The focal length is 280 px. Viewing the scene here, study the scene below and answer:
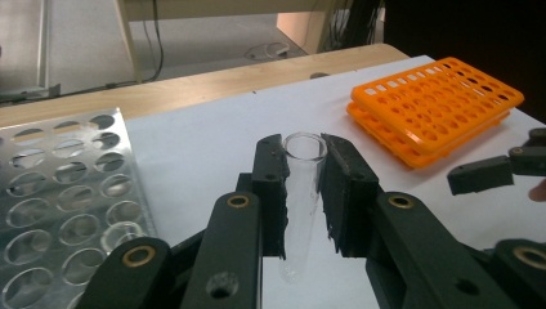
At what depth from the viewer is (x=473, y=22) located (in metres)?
0.972

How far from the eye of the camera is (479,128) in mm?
345

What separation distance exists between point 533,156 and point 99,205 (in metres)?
0.285

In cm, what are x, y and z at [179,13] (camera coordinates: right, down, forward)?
(-44.6, -67.8, 133.4)

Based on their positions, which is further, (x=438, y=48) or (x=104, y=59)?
(x=104, y=59)

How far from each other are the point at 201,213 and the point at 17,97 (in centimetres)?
162.1

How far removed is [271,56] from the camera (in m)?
1.921

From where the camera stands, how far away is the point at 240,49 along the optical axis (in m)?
1.930

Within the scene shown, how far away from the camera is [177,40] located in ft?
6.252

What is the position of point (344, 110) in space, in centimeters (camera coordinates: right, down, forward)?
(10.2, -6.4, 39.9)

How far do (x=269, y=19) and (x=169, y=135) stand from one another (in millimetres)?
2307

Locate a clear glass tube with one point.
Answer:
(300, 198)

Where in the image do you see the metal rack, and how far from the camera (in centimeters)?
(63, 193), 17.3 centimeters

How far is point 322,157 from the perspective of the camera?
0.318ft

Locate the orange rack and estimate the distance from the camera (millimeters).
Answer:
(432, 107), 343 millimeters

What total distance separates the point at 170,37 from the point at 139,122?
1841 millimetres

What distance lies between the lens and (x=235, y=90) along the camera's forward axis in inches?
17.17

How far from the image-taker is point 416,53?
1239 mm

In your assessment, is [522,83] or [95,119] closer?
[95,119]
